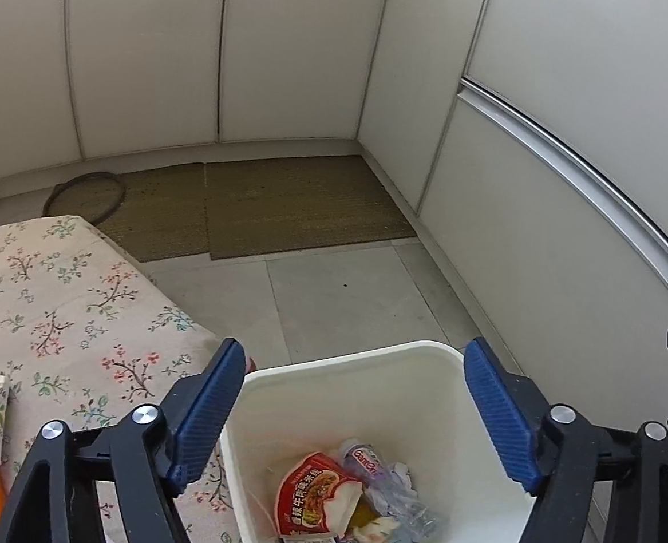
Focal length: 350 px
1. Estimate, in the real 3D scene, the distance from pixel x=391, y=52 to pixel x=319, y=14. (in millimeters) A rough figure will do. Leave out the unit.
206
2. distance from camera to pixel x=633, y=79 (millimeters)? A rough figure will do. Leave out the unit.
243
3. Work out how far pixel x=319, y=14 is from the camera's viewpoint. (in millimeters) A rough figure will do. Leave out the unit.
695
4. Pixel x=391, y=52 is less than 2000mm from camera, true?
Yes.
